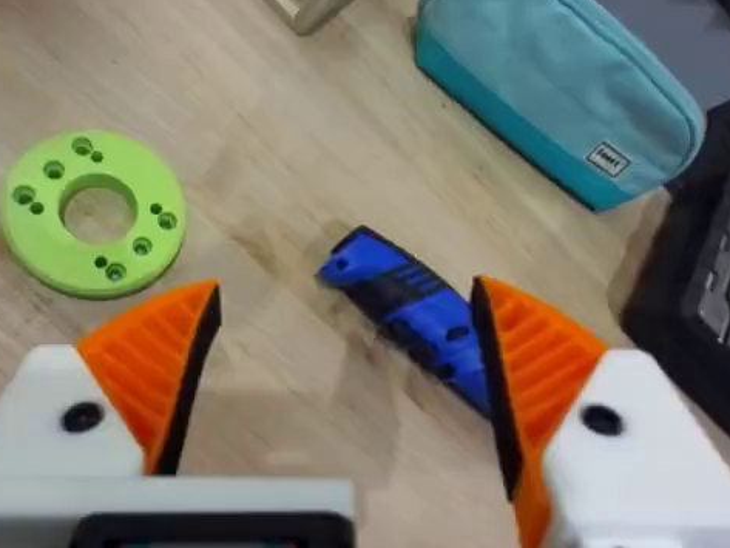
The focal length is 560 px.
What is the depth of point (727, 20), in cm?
113.9
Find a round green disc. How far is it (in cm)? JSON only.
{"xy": [96, 212], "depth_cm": 30.5}
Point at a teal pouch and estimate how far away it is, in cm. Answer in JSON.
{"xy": [556, 85], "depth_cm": 39.6}
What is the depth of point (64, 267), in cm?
27.7
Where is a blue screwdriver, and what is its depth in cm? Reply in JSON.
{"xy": [409, 307], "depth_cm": 33.5}
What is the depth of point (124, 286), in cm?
28.7
